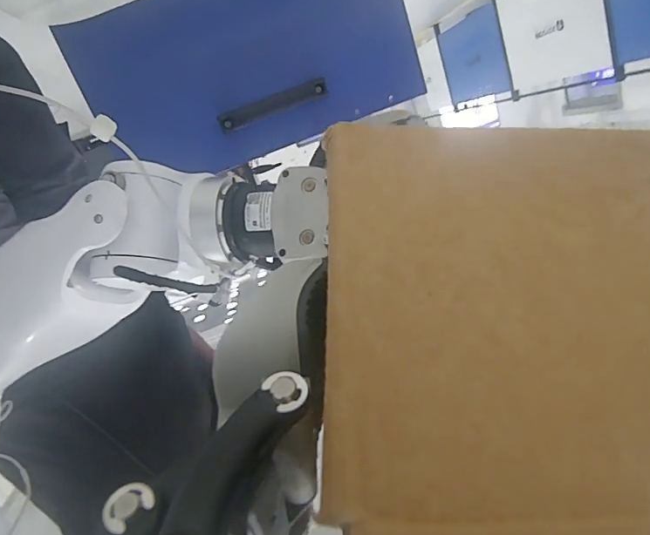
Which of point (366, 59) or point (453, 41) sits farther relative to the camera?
point (453, 41)

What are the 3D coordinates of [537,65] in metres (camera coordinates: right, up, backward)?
(1.992, 1.901, -3.933)

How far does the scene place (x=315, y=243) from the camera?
30.0 cm

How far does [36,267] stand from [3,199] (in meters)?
0.424

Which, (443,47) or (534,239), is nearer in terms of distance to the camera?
(534,239)

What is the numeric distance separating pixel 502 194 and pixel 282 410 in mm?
64

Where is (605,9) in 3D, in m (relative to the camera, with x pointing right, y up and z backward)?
(2.101, 1.951, -3.079)

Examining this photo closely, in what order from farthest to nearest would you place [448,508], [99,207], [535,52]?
[535,52]
[99,207]
[448,508]

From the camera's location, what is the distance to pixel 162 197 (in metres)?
0.324

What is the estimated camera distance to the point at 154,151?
20.55 inches

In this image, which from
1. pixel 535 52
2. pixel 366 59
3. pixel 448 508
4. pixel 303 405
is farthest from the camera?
pixel 535 52

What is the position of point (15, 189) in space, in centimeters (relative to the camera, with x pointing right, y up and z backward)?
(-51.2, 12.9, -69.8)

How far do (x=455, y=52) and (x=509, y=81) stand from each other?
3.175 feet

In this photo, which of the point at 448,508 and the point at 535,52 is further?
the point at 535,52

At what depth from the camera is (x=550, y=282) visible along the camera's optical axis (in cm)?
7.8

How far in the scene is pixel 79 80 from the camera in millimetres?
476

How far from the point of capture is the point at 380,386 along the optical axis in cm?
6.8

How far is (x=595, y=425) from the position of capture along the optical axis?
0.065 m

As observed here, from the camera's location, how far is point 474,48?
15.272ft

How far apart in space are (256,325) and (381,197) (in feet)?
0.132

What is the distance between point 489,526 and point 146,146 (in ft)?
1.811

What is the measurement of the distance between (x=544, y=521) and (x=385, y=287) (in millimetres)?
45

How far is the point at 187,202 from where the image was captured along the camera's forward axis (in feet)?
1.045
